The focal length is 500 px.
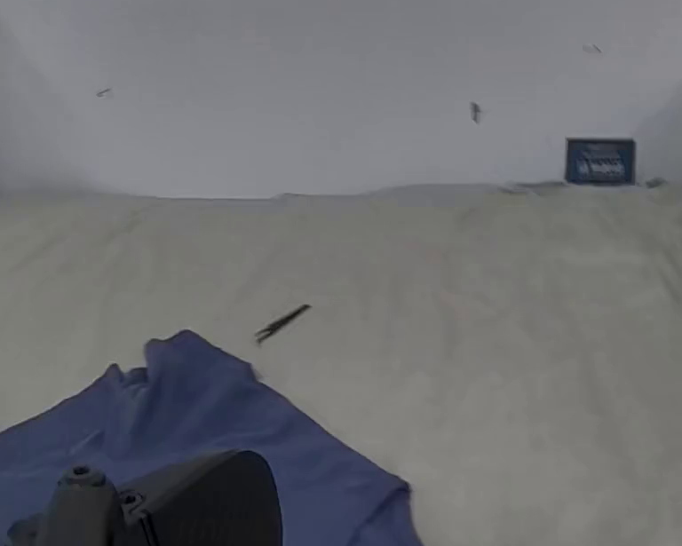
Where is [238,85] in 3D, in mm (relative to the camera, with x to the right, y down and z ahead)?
(-269, -430, 1177)

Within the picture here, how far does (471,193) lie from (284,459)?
0.797m

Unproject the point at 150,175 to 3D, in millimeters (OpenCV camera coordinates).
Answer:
(-525, -237, 1322)

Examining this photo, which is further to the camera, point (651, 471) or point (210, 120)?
point (210, 120)

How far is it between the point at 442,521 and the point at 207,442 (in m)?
0.223

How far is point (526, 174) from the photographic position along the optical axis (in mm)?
1123

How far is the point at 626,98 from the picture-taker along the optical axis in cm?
99.2

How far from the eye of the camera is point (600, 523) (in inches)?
12.62

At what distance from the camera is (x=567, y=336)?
0.535 meters

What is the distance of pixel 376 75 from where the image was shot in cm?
110.1

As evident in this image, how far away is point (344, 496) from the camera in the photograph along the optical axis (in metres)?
0.389

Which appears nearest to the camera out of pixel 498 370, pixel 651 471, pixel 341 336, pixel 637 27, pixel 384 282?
pixel 651 471

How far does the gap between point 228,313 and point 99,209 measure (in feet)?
2.360

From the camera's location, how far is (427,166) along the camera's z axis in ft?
3.814

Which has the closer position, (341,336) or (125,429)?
(125,429)

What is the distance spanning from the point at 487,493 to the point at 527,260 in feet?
1.440

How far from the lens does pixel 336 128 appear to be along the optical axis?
1170mm

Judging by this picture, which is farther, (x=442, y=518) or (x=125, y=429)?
(x=125, y=429)

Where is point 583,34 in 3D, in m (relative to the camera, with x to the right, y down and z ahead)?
(0.520, -0.546, 0.957)

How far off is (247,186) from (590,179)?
0.855 m

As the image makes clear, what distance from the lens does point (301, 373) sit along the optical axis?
21.88 inches

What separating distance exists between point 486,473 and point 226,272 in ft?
1.759

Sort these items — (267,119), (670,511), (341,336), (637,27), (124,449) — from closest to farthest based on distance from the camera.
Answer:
1. (670,511)
2. (124,449)
3. (341,336)
4. (637,27)
5. (267,119)
